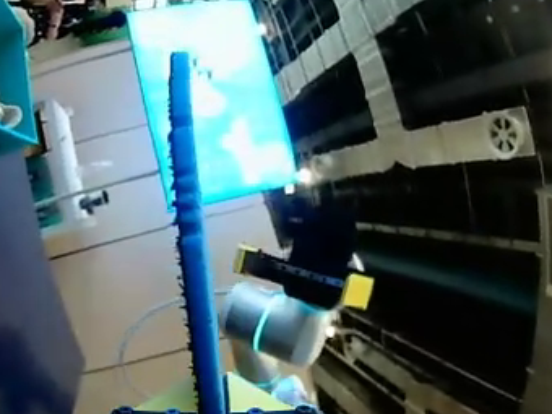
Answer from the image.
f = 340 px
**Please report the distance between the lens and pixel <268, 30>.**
Close to 712.2 centimetres.

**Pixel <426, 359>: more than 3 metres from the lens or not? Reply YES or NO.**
YES

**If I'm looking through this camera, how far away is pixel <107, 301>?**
It's 197.2 centimetres away.

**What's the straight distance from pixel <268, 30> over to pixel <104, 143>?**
Looks like 615.7 centimetres.

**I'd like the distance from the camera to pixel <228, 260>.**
223.5 centimetres, roughly.

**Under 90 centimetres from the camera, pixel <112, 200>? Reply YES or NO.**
NO

